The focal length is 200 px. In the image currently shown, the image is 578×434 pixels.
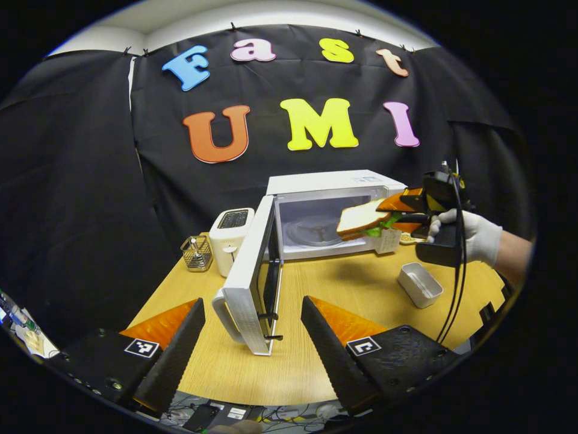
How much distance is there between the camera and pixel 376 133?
80.1 centimetres

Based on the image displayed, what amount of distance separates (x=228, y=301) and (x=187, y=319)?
3.78 inches

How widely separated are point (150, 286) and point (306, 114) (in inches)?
46.25

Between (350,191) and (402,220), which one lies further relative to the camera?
(350,191)

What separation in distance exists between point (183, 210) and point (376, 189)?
79.7 centimetres

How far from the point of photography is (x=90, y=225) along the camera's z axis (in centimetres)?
42.6

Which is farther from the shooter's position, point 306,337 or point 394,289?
point 394,289

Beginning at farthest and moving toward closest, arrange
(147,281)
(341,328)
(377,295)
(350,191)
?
1. (147,281)
2. (350,191)
3. (377,295)
4. (341,328)

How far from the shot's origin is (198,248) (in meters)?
0.513

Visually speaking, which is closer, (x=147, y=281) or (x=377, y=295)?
(x=377, y=295)

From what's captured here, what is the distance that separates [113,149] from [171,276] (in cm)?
64.1

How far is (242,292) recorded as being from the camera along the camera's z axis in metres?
0.181

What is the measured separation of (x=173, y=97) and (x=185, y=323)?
0.983 meters

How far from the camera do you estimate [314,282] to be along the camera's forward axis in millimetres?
480

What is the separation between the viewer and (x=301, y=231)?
659 mm

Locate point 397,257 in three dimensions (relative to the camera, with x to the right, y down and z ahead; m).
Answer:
(0.359, 0.144, 0.543)

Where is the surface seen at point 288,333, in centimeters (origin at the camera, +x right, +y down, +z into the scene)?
(0.9, 26.7, 32.5)

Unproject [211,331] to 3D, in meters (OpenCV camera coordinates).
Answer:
(-0.154, 0.280, 0.320)

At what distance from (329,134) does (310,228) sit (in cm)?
51.1

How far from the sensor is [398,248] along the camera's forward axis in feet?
1.932

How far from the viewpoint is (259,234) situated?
28.5cm

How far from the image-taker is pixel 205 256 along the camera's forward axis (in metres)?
0.542

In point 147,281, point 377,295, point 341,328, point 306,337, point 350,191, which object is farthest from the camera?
point 147,281
